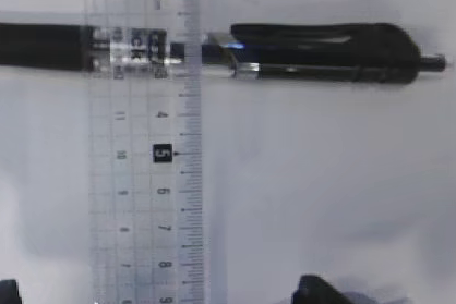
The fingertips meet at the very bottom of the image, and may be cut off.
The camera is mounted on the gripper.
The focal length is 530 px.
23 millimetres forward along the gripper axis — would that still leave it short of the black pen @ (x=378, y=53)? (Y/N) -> Y
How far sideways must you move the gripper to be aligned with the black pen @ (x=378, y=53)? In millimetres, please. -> right by 59 millimetres
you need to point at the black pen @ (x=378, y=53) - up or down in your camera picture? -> up
